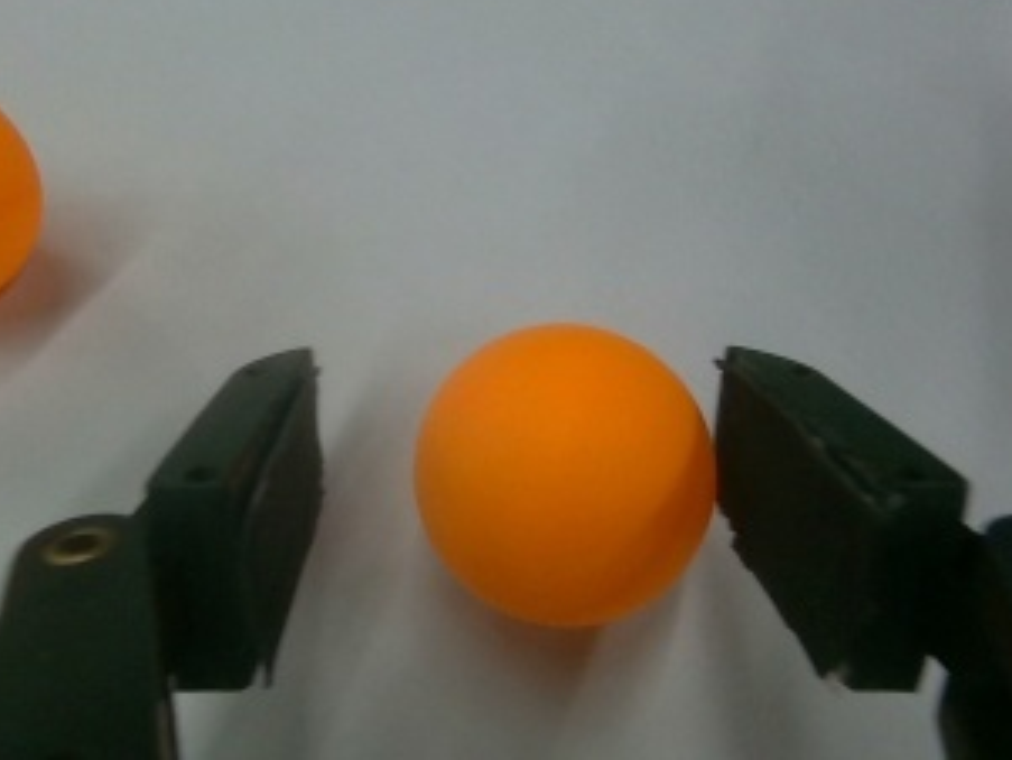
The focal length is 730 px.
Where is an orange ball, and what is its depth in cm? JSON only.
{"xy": [566, 459], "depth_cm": 8.3}
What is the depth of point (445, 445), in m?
0.090
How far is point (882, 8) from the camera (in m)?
0.237
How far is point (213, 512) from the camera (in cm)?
6.5
